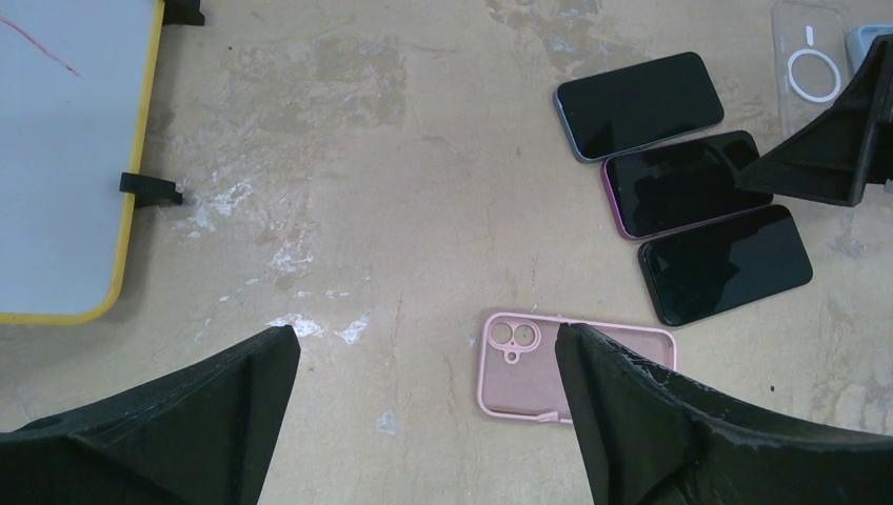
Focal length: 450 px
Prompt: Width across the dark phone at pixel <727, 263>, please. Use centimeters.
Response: About 7.0 centimeters across.

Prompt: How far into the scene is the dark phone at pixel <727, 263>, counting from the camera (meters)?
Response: 0.366 meters, roughly.

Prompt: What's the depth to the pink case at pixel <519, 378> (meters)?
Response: I'd say 0.336 meters.

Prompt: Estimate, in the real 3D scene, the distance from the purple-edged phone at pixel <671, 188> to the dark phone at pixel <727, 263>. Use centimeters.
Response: Best guess: 7.5 centimeters.

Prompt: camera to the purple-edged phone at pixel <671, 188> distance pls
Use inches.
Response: Roughly 14.6 inches from the viewpoint.

